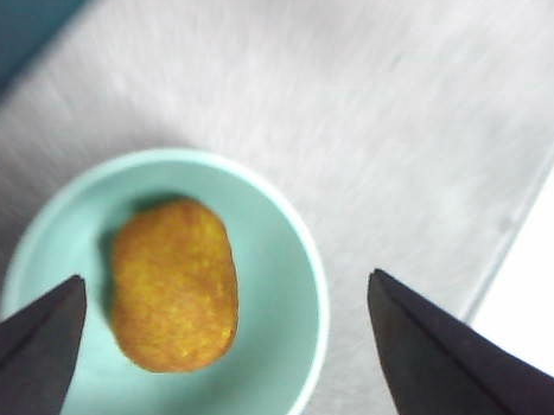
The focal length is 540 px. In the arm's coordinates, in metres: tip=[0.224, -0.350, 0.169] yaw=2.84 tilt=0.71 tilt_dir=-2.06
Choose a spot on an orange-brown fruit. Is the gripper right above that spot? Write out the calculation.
Orange-brown fruit: pixel (174, 283)
Where the gripper would land: (194, 314)
Gap right in the picture: about -0.008 m
Gap up in the picture: about 0.011 m
Picture right, in the arm's axes = (cos(yaw), sin(yaw)) = (cos(2.84), sin(2.84)) = (-0.955, 0.297)
Picture up, in the arm's axes = (-sin(yaw), cos(yaw)) = (-0.297, -0.955)
Move = gap right * picture right + gap up * picture up = -0.008 * (-0.955, 0.297) + 0.011 * (-0.297, -0.955) = (0.004, -0.013) m
Goal = tip + move = (0.224, -0.350) + (0.004, -0.013) = (0.228, -0.363) m
Distance to move = sqrt(0.004^2 + (-0.013)^2) = 0.014 m
Lined up (within 0.02 m)? 0.014 < 0.02, so yes
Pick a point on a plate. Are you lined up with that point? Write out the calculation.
Plate: pixel (71, 243)
Where the gripper would land: (194, 314)
Gap right in the picture: about -0.053 m
Gap up in the picture: about 0.033 m
Picture right, in the arm's axes = (cos(yaw), sin(yaw)) = (cos(2.84), sin(2.84)) = (-0.955, 0.297)
Picture up, in the arm's axes = (-sin(yaw), cos(yaw)) = (-0.297, -0.955)
Move = gap right * picture right + gap up * picture up = -0.053 * (-0.955, 0.297) + 0.033 * (-0.297, -0.955) = (0.041, -0.047) m
Goal = tip + move = (0.224, -0.350) + (0.041, -0.047) = (0.265, -0.397) m
Distance to move = sqrt(0.041^2 + (-0.047)^2) = 0.062 m
Lined up (within 0.02 m)? 0.062 >= 0.02, so no
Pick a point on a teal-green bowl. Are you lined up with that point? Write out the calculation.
Teal-green bowl: pixel (286, 266)
Where the gripper would land: (194, 314)
Gap right in the picture: about 0.042 m
Gap up in the picture: about 0.021 m
Picture right, in the arm's axes = (cos(yaw), sin(yaw)) = (cos(2.84), sin(2.84)) = (-0.955, 0.297)
Picture up, in the arm's axes = (-sin(yaw), cos(yaw)) = (-0.297, -0.955)
Move = gap right * picture right + gap up * picture up = 0.042 * (-0.955, 0.297) + 0.021 * (-0.297, -0.955) = (-0.046, -0.008) m
Goal = tip + move = (0.224, -0.350) + (-0.046, -0.008) = (0.178, -0.358) m
Distance to move = sqrt((-0.046)^2 + (-0.008)^2) = 0.047 m
Lined up (within 0.02 m)? 0.047 >= 0.02, so no
